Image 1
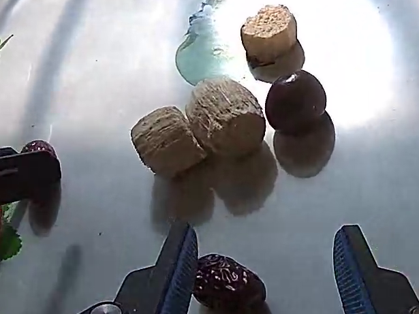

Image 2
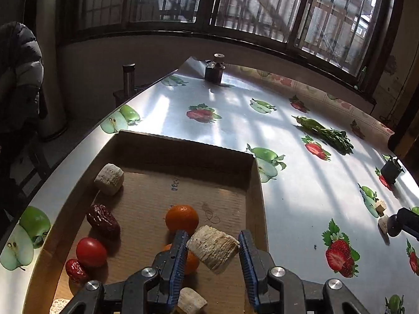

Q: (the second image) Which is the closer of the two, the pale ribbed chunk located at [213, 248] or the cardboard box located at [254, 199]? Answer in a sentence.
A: In the depth comparison of the pale ribbed chunk located at [213, 248] and the cardboard box located at [254, 199], the closer one is the pale ribbed chunk.
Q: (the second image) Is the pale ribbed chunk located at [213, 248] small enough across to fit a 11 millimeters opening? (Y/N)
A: N
